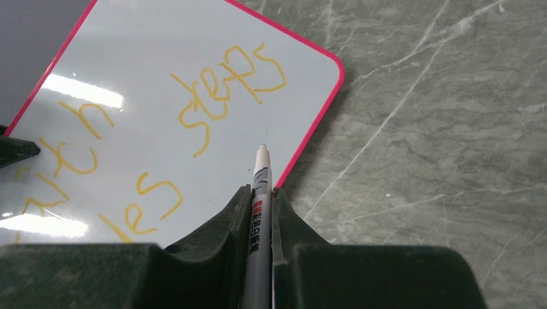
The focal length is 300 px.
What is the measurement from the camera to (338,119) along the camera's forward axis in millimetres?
326

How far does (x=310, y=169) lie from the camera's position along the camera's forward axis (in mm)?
327

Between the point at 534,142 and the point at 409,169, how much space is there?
0.311 ft

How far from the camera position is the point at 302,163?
33.4cm

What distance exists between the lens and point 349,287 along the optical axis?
0.102 feet

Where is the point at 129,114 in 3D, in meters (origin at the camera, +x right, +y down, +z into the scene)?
(-0.162, -0.046, 0.331)

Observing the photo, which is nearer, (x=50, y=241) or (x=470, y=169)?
(x=470, y=169)

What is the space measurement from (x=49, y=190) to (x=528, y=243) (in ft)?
1.503

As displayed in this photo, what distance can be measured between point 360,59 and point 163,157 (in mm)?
244

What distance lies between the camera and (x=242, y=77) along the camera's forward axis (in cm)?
32.2

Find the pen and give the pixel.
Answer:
(261, 165)

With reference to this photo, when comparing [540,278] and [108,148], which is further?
[108,148]

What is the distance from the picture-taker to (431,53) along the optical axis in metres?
0.295

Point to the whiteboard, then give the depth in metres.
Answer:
(150, 56), 0.335 metres

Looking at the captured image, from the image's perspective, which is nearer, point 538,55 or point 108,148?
point 538,55

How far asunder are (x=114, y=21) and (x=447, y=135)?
1.235ft

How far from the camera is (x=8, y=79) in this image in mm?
608

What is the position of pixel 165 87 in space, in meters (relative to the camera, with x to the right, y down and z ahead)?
(-0.121, -0.075, 0.330)

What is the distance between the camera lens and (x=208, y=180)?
0.314 m
